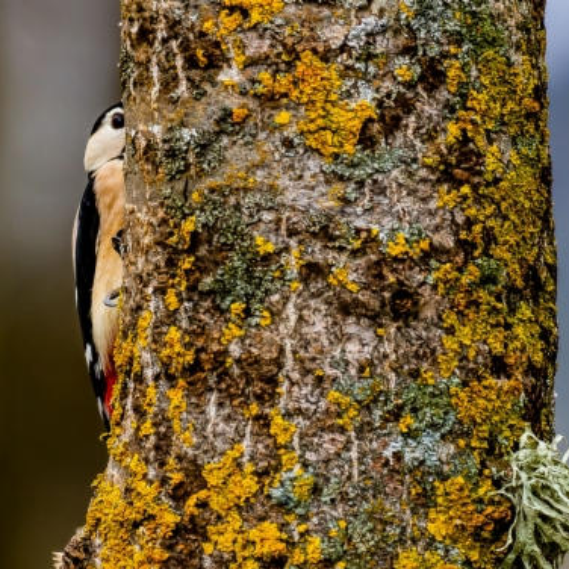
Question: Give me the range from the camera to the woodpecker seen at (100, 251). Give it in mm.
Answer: Estimated at 857 mm.

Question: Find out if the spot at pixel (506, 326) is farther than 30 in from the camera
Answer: No.

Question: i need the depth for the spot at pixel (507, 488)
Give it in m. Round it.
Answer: 0.51 m.

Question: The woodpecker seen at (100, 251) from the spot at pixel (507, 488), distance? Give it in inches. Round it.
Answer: Around 16 in.

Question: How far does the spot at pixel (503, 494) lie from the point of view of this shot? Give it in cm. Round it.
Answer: I'd say 51 cm.

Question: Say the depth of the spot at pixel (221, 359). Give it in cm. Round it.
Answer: I'd say 52 cm.

